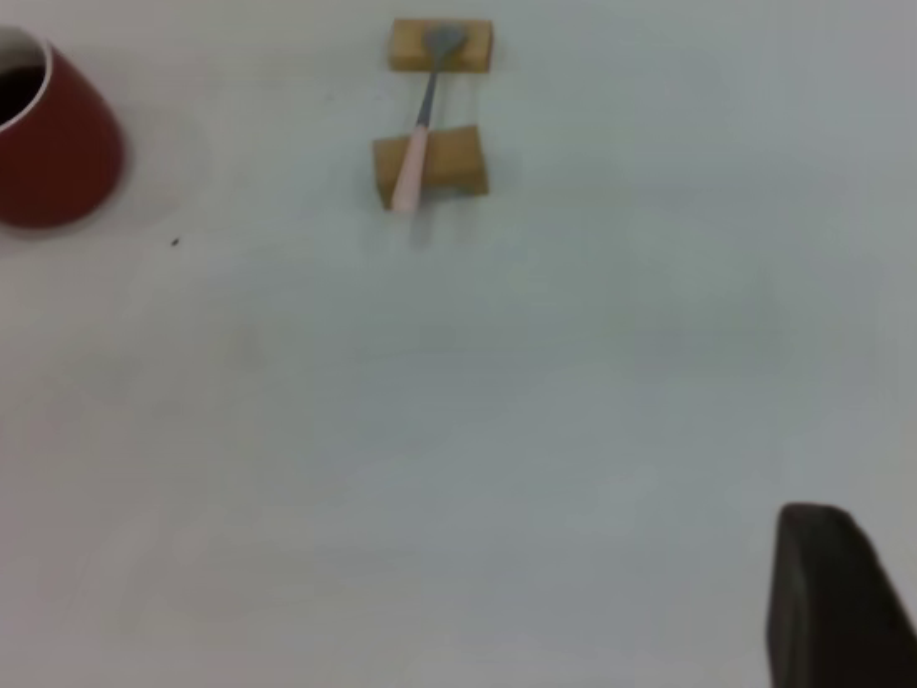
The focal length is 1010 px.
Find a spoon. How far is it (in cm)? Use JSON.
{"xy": [445, 40], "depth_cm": 62.7}
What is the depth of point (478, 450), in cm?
52.5
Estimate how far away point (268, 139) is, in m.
0.618
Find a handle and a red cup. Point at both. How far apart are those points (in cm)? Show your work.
Handle: pixel (406, 191), depth ≈ 56.4 cm
Red cup: pixel (57, 141), depth ≈ 55.8 cm
Gap in the image plane ≈ 19.0 cm
Depth gap = 56.4 - 55.8 = 0.6 cm
Distance = √(gap in the image plane² + depth gap²) = √(19.0² + 0.6²) = 19.0 cm
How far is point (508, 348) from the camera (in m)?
0.549
